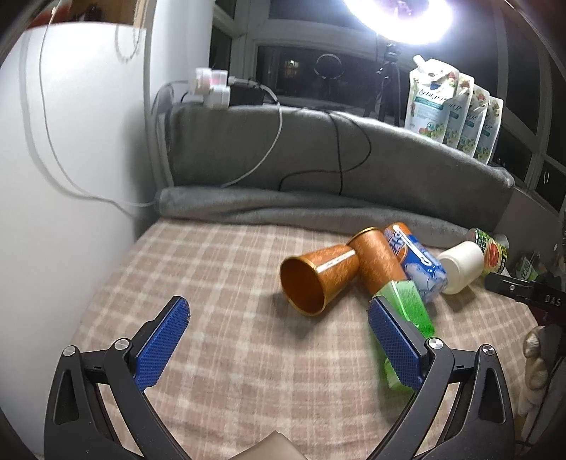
Using a camera frame where z increases straight out from the lens, is the z value of the grey blanket roll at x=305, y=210 smaller than that of the orange cup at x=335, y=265?
no
If two balls were rolled at equal speed straight from the camera, one to the orange cup and one to the grey blanket roll, which object would be hit later, the grey blanket roll or the orange cup?
the grey blanket roll
